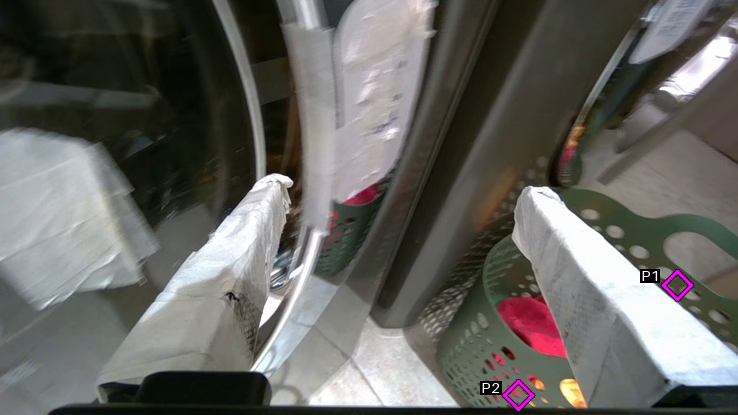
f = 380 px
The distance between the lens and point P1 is 0.493m.
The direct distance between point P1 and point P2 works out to 0.283m.
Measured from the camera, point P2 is 0.404m away.
